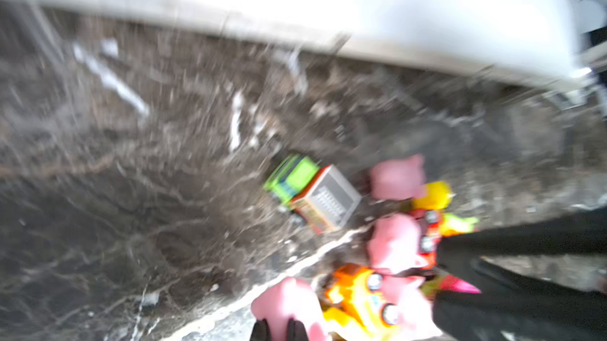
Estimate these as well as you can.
how long is the pink pig located at 398,177
1) 9.8 centimeters
2) 2.1 centimeters
3) 4.5 centimeters
3
